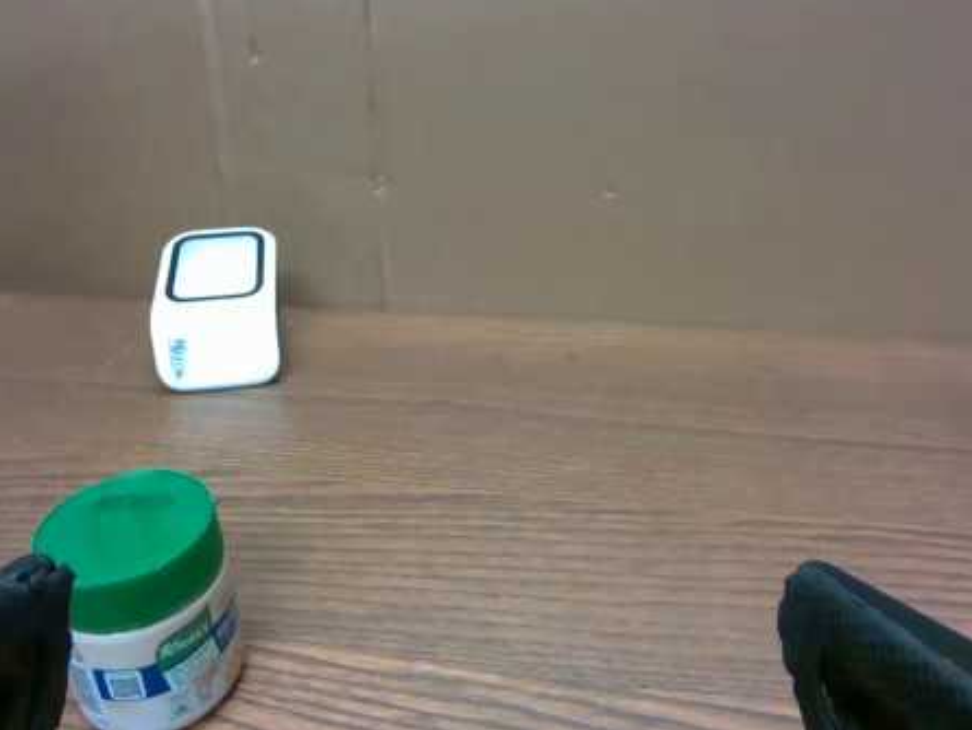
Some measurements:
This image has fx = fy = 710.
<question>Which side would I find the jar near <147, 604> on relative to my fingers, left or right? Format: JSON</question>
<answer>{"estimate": "left"}</answer>
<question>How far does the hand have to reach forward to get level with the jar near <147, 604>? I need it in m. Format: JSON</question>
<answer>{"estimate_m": 0.111}</answer>
